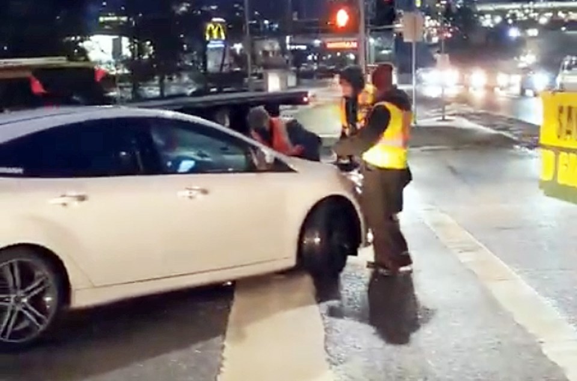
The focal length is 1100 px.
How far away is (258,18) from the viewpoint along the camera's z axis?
68.1 m

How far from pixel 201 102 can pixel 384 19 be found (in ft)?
16.5

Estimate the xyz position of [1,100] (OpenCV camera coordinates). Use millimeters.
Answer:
(-3840, -1202, 14750)

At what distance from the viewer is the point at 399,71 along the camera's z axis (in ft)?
232

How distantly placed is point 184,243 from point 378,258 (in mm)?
2158

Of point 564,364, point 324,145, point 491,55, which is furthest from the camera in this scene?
point 491,55

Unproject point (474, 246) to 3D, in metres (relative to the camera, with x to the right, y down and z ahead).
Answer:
(1.78, 0.54, 10.55)

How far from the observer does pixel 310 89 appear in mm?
43688

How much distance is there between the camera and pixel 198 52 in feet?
162

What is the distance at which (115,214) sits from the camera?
24.9ft

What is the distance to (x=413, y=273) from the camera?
9391 mm

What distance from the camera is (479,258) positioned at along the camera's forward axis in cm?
995

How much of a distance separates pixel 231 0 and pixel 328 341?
166ft

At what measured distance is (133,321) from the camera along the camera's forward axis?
313 inches

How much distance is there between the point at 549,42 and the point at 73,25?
2323 cm

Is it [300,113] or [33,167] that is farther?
[300,113]

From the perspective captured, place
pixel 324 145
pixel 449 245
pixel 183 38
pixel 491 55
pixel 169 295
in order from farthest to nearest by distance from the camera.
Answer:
1. pixel 491 55
2. pixel 183 38
3. pixel 324 145
4. pixel 449 245
5. pixel 169 295

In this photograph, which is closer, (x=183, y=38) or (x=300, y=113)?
(x=300, y=113)

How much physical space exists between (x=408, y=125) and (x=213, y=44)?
127 feet

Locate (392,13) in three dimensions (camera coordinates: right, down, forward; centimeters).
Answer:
(219, -373, 2320)

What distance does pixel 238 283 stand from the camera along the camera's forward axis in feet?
29.7

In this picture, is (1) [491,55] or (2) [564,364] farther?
(1) [491,55]

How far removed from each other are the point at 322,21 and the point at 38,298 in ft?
102
